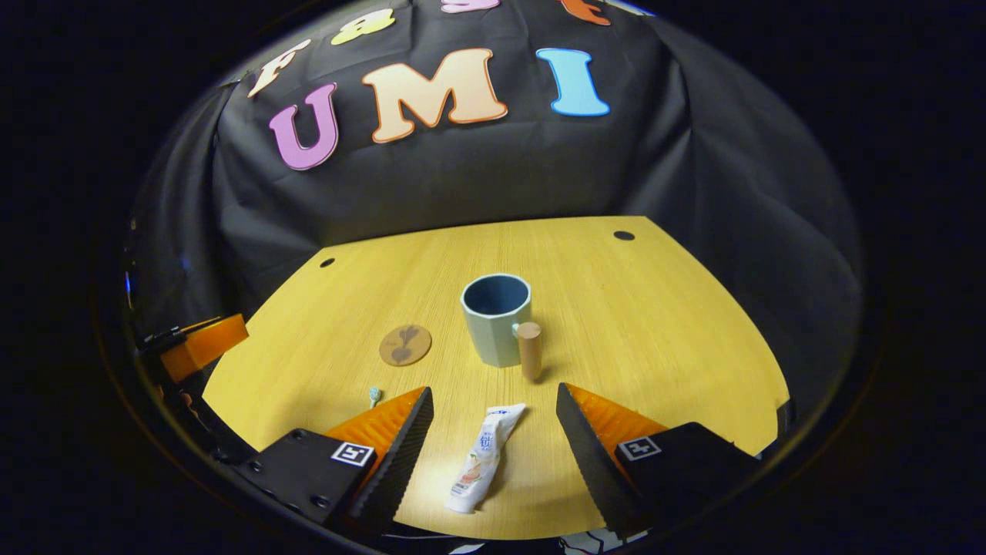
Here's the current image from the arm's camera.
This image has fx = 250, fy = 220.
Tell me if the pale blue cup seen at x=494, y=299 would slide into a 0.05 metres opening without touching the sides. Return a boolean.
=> False
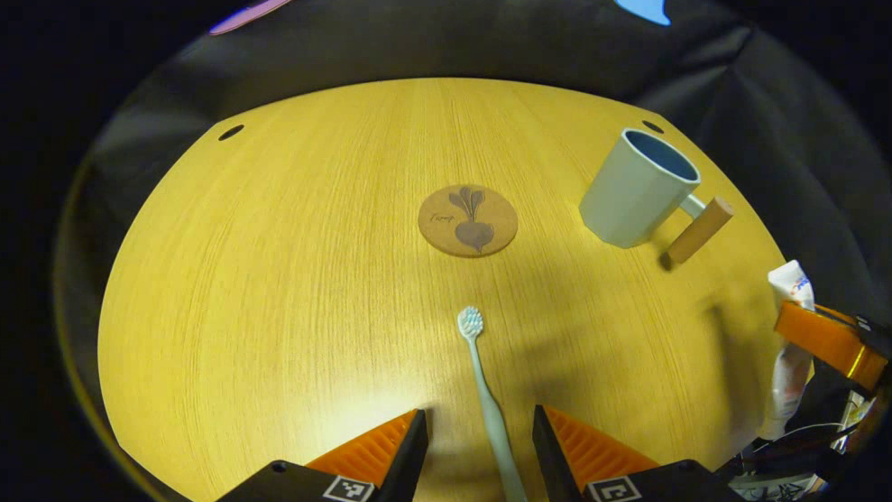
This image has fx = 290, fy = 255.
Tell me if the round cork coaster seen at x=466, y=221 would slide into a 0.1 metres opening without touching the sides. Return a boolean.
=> True
